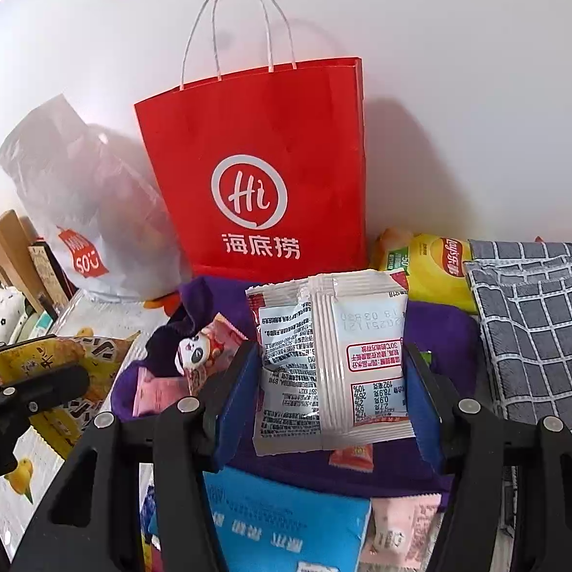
Q: the white snack packet how wide
(a) 5.2 cm
(b) 7.7 cm
(c) 11.5 cm
A: a
